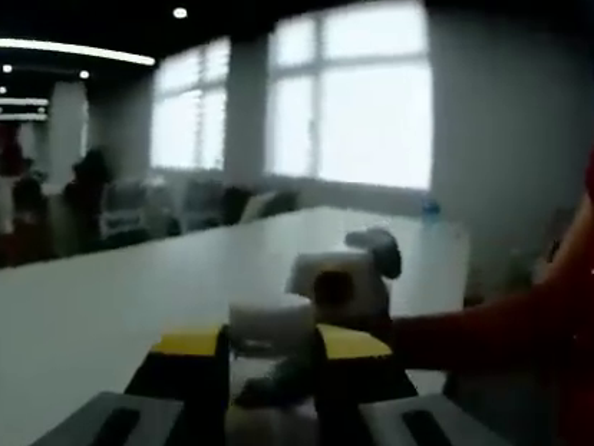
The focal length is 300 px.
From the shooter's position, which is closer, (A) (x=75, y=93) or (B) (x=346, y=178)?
(B) (x=346, y=178)

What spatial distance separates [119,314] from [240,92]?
3.198 meters

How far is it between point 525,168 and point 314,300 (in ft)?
8.264

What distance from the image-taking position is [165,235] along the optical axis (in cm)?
270.1

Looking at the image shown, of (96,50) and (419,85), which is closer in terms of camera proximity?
(419,85)

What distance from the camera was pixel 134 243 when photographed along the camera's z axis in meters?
2.622

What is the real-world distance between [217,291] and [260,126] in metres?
2.687

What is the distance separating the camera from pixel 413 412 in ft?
0.194

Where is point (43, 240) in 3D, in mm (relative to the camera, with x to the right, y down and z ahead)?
(-2190, 207, 1982)

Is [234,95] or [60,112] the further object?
[60,112]

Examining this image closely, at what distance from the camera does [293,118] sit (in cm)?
299.1

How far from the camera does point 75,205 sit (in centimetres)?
242.0

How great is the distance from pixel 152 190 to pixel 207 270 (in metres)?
2.514

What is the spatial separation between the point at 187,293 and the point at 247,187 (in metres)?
2.713

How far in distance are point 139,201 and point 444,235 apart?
8.762 feet

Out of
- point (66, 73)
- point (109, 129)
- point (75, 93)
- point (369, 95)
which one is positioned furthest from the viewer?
point (109, 129)

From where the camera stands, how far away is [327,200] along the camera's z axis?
2.946 meters

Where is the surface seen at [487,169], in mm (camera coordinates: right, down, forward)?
(1547, -388, 2091)

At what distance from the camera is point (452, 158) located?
7.336 ft

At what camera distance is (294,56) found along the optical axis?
284.6cm

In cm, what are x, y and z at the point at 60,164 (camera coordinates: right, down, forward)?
(-419.0, -97.4, 416.5)

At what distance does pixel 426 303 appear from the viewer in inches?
32.47

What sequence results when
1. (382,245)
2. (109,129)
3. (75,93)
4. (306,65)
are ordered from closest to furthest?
1. (382,245)
2. (306,65)
3. (75,93)
4. (109,129)
